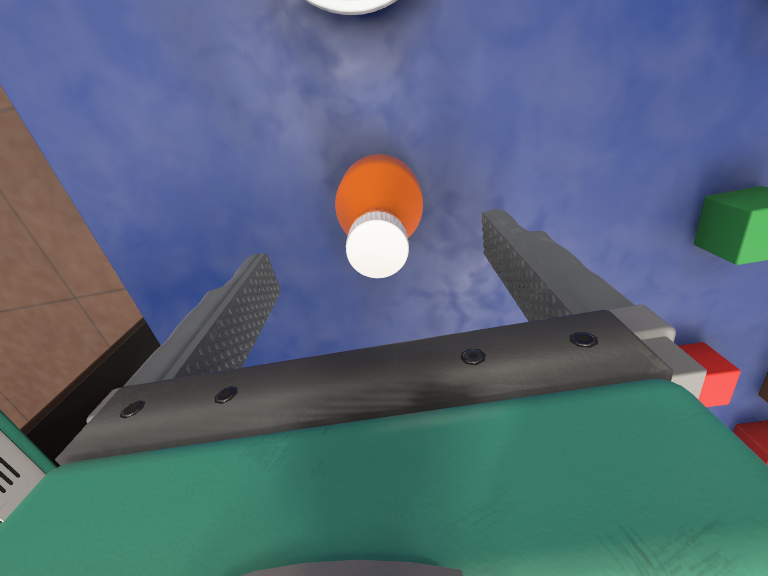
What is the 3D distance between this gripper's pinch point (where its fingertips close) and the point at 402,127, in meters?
0.138

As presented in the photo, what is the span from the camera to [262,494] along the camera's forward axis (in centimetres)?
5.1

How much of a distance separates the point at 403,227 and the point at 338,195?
0.257ft

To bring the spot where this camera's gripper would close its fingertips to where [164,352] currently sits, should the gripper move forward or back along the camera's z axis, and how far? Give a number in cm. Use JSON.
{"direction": "back", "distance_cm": 7.2}

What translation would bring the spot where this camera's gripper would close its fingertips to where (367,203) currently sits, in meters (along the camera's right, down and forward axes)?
(-0.006, -0.034, 0.032)

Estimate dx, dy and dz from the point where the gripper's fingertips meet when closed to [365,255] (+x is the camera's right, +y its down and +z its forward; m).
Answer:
(-0.006, 0.000, 0.006)

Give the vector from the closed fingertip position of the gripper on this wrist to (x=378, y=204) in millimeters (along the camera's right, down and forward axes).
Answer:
(1, -33, 29)

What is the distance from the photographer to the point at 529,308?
0.407 ft

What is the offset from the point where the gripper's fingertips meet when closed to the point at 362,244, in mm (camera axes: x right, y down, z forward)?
(-7, -5, 3)

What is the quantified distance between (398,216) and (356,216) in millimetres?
26

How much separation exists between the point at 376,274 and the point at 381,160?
0.324ft

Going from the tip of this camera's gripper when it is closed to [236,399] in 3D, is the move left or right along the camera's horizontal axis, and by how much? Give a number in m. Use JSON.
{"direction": "left", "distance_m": 0.025}

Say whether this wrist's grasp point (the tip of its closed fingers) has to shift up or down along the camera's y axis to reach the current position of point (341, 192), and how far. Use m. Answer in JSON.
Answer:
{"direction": "up", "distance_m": 0.049}

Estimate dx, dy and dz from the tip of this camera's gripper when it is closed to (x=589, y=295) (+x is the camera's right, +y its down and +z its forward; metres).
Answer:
(0.060, 0.020, -0.089)

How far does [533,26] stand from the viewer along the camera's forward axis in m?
0.242

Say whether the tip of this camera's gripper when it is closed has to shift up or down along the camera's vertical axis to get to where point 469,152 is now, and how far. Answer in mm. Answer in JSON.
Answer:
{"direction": "up", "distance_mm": 89}

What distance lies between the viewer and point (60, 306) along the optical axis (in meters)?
1.330

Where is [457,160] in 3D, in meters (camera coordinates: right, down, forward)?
(0.059, -0.102, 0.283)

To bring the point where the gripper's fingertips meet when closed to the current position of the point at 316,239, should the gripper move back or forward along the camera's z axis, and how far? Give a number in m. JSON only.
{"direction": "forward", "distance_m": 0.130}

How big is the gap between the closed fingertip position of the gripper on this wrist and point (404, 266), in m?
0.144
